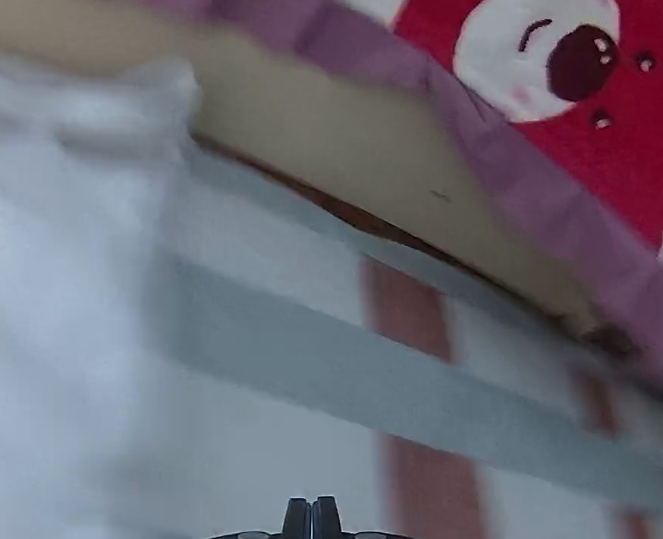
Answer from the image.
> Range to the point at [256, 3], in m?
0.278
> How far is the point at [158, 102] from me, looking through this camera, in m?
0.312
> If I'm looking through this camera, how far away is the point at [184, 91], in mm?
311
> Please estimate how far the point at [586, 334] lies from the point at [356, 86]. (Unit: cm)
23.6
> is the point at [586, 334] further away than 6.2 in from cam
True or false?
true
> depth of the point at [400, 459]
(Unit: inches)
9.0
